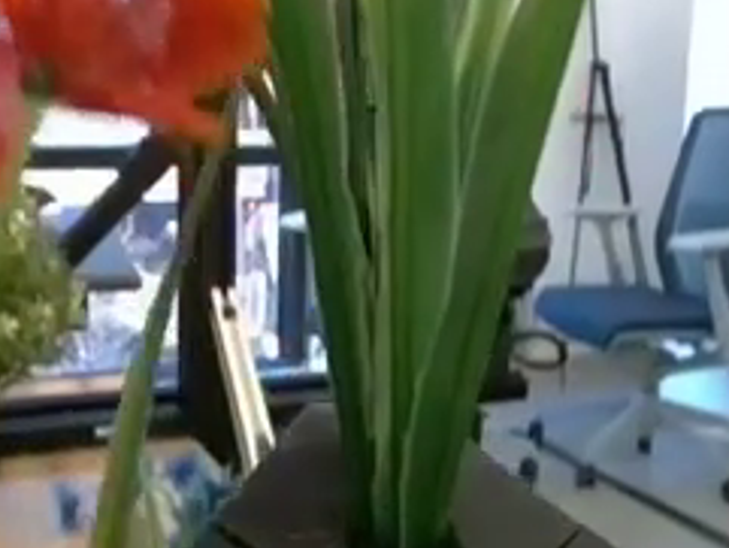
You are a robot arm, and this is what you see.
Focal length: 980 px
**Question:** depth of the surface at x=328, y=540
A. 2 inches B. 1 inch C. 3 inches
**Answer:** C

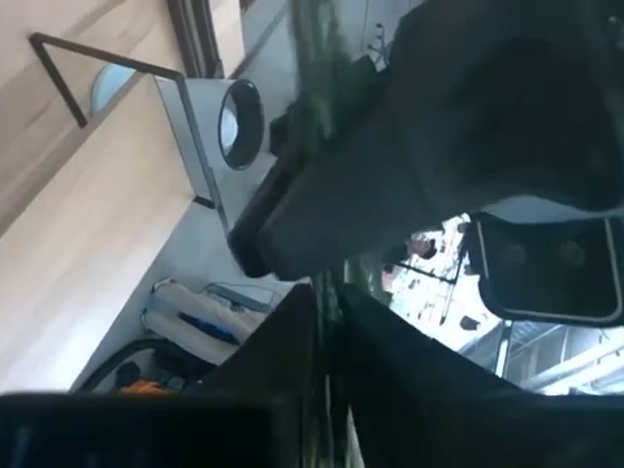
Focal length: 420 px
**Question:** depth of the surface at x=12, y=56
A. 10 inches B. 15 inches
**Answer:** B

